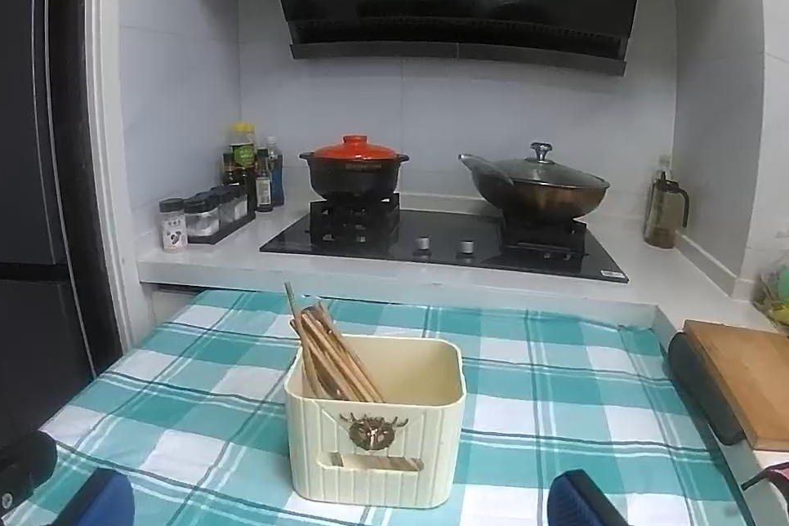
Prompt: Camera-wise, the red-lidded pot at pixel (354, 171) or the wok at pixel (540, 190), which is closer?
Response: wok

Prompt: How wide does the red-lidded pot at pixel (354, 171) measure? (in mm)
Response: 200

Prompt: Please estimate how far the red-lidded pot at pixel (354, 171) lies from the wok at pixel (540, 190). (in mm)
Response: 393

